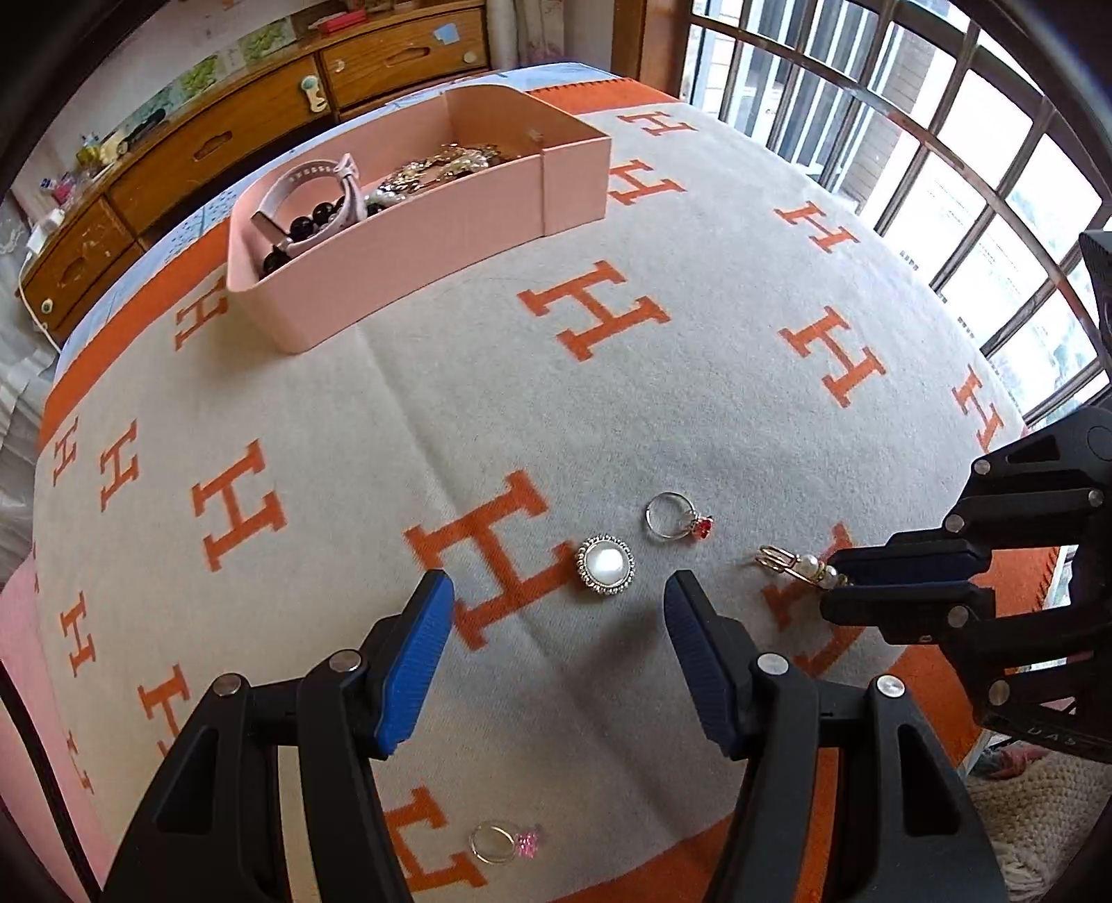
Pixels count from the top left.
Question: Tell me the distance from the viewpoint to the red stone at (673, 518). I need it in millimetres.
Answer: ~137 millimetres

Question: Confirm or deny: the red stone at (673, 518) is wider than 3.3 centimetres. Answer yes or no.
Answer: no

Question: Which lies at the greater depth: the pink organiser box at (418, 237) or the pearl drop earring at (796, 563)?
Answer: the pink organiser box

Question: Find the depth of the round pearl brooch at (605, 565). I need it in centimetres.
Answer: ~13 centimetres

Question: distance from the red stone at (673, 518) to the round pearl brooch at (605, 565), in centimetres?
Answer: ~3 centimetres

